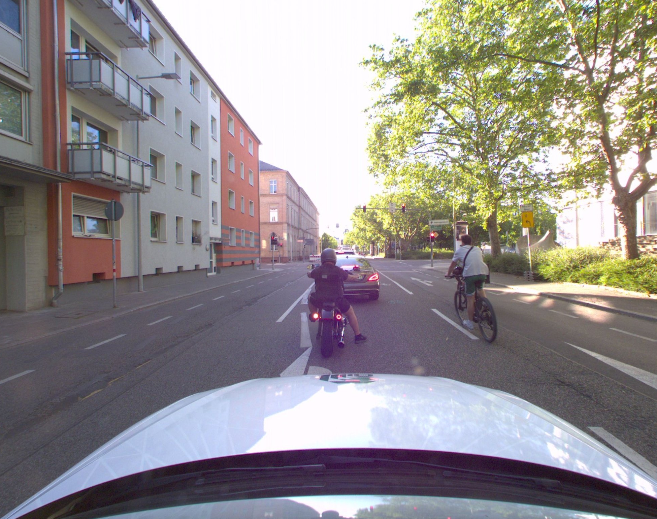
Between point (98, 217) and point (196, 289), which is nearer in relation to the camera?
point (98, 217)

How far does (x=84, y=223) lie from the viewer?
37.4 ft

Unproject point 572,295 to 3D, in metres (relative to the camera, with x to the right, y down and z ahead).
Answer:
(7.64, 1.11, 9.94)

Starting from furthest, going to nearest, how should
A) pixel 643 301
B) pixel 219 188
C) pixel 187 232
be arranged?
pixel 219 188 > pixel 187 232 > pixel 643 301

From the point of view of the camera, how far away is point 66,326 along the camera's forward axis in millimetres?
7943

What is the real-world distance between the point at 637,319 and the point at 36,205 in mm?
15602

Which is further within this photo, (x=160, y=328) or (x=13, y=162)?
(x=13, y=162)

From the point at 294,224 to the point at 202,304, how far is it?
150 ft

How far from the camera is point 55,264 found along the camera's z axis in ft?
32.5

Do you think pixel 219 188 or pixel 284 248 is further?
pixel 284 248

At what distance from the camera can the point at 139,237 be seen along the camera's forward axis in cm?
1345

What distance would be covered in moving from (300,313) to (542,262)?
12.0 metres

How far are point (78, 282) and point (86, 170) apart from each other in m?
3.51

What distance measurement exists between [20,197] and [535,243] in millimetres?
21013

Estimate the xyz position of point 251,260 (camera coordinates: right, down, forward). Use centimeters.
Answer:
(-676, 6, 2910)

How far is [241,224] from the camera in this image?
26585 millimetres

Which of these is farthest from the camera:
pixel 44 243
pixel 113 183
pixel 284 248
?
pixel 284 248

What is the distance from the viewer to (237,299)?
11611 mm

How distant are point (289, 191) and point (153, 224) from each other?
37348 mm

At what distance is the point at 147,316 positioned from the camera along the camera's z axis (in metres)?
8.86

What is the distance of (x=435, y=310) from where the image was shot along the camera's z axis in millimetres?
8254

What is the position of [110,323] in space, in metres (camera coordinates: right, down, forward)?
(-5.30, 1.52, 8.25)

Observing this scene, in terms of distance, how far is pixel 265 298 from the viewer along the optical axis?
457 inches
